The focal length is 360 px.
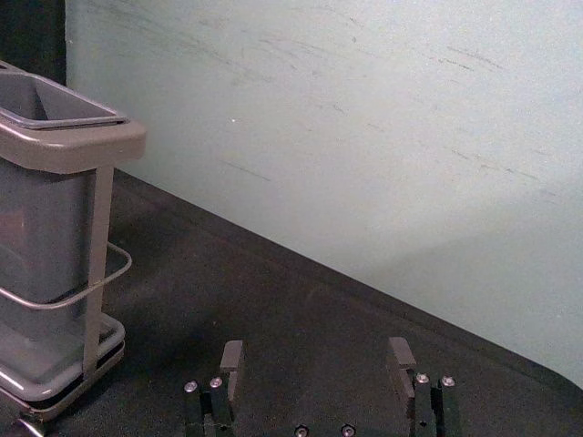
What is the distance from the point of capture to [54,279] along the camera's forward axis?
177 mm

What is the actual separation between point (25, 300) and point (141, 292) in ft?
0.500

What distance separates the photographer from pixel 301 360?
1.018 ft

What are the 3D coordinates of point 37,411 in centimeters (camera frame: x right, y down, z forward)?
(-14.5, 11.0, 20.4)

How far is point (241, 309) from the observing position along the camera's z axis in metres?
0.336

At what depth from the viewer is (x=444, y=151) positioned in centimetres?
62.7

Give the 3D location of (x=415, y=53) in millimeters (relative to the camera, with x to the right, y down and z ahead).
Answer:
(205, -272, 583)

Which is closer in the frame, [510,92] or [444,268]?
[510,92]

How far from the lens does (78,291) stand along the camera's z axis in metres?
0.194

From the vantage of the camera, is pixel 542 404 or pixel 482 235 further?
pixel 482 235

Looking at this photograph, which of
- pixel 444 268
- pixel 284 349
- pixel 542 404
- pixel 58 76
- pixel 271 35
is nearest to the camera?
pixel 284 349

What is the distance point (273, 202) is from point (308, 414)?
1.758 feet

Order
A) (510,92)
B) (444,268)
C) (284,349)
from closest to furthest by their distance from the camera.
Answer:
1. (284,349)
2. (510,92)
3. (444,268)

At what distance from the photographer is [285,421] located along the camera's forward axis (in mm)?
264

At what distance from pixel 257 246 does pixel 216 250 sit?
1.97 inches

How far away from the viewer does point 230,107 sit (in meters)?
0.723

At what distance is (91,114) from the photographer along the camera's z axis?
0.589ft

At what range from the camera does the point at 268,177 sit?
2.476 feet

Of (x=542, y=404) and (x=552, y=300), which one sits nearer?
(x=542, y=404)

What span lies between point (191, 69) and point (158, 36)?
0.092 m

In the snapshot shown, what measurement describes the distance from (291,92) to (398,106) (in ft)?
0.650

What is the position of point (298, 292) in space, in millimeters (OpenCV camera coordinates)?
(8, 77, 378)

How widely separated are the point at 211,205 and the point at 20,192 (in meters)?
0.679
